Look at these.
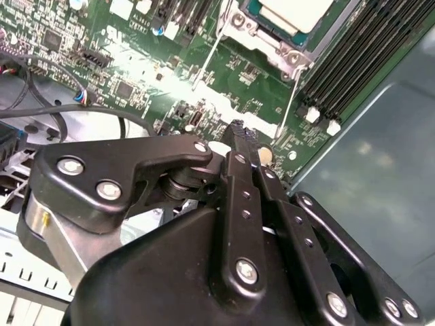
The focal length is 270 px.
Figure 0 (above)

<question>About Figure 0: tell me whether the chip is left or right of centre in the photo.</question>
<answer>left</answer>
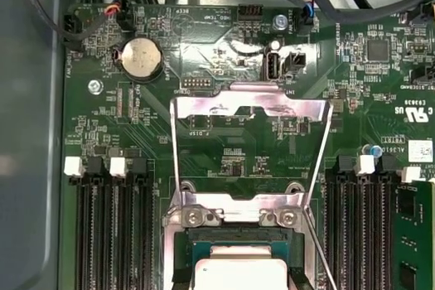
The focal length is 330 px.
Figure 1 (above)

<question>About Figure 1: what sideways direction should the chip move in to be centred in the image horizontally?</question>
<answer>left</answer>
